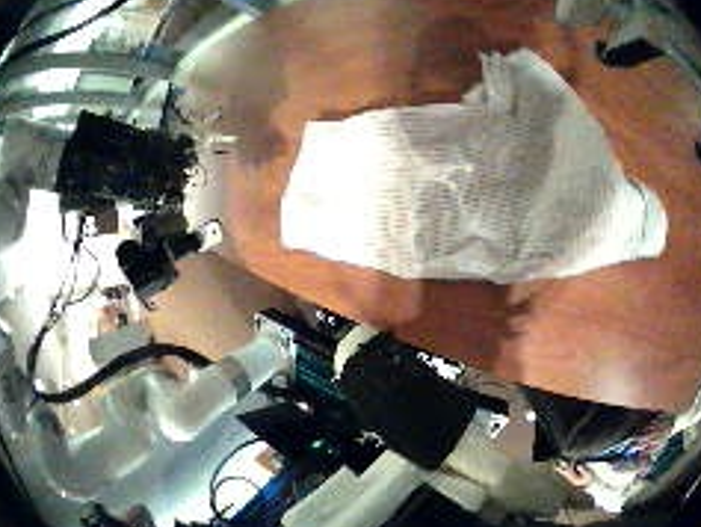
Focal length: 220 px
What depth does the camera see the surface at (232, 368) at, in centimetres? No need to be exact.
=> around 41 centimetres
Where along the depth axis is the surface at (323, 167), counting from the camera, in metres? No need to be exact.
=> around 0.29 metres
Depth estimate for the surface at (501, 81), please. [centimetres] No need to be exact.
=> around 17 centimetres
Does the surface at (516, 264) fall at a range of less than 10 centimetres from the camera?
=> no
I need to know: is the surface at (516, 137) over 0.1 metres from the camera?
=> yes
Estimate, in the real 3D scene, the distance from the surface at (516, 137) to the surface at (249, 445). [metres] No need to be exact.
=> around 1.06 metres
